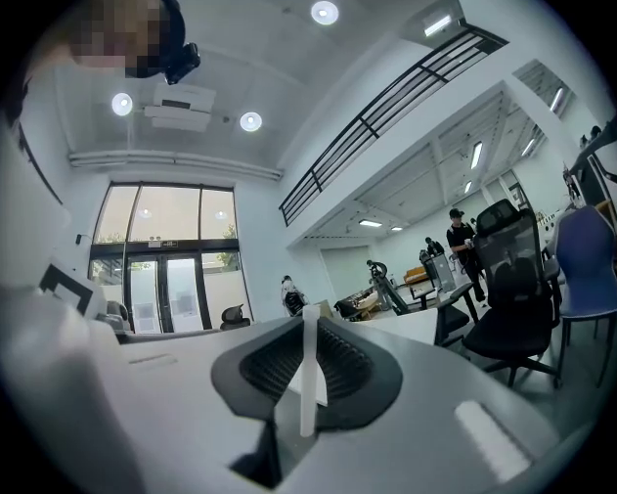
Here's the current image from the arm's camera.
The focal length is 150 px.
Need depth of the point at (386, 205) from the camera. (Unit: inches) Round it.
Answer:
139 in from the camera.
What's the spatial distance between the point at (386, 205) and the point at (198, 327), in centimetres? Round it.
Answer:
Around 514 cm, point to point.
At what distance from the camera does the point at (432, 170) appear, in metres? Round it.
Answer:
2.31 m or so.
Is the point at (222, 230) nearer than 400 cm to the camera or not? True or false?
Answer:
True
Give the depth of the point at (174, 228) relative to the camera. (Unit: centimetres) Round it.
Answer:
Around 267 cm.
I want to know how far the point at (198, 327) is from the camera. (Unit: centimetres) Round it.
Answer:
The point at (198, 327) sits about 232 cm away.
